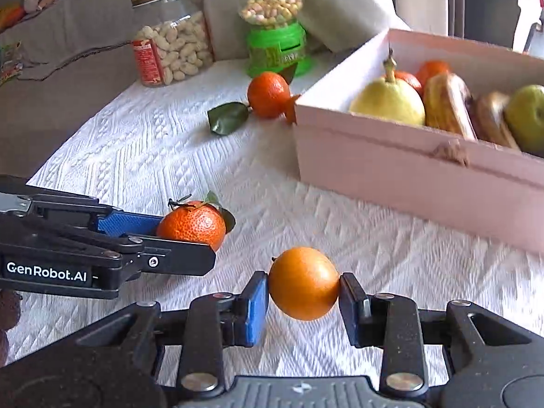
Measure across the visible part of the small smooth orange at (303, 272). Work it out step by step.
Physical size ≈ 2.9 cm
Endpoints: (303, 246), (303, 321)
Size in pixels = 321 - 246 = 75 px
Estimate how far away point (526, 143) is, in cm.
22.5
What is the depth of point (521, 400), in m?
0.04
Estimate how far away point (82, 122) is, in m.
0.64
